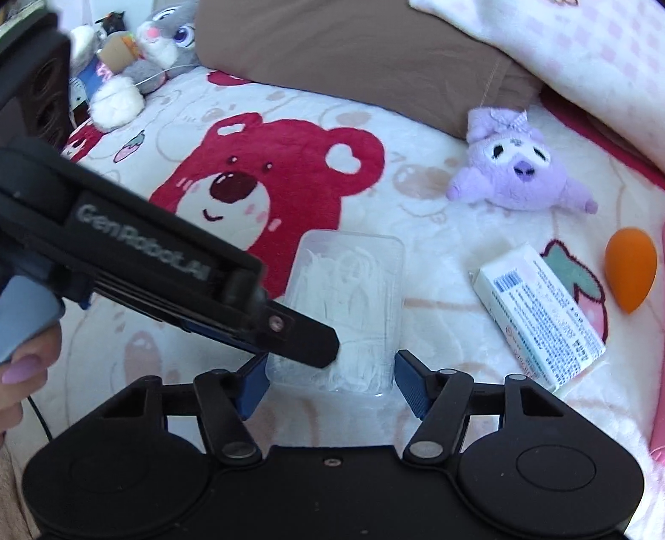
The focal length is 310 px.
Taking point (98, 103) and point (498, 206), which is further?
point (98, 103)

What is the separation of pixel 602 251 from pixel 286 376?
0.215 metres

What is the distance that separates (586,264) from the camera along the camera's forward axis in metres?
0.157

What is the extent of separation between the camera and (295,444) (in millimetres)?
139

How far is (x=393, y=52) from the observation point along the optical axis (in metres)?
0.254

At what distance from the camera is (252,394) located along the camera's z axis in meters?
0.100

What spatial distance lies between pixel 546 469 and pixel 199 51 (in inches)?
29.34

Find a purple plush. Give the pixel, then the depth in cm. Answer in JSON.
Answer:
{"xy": [518, 167], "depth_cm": 17.5}

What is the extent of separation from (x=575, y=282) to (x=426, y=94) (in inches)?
8.05

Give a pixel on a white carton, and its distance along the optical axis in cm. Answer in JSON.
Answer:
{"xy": [540, 323], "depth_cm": 13.1}

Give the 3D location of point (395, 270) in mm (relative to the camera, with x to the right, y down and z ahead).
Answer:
(29, 0, 145)

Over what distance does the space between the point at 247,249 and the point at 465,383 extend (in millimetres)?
177

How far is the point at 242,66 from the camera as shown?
0.422 metres

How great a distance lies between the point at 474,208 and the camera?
0.667 feet

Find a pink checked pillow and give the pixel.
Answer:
(569, 44)

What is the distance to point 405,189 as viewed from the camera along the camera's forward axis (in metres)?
0.227

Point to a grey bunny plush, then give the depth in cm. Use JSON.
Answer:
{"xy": [166, 40], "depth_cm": 47.5}

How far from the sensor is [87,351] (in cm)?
18.9

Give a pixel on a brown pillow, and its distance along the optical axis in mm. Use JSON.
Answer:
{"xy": [357, 48], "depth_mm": 275}

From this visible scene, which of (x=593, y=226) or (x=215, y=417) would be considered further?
(x=593, y=226)

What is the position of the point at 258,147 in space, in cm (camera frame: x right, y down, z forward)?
(-7.4, -12.4, 29.7)

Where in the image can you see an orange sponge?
(632,269)

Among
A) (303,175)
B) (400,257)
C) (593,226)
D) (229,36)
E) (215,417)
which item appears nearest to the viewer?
(215,417)
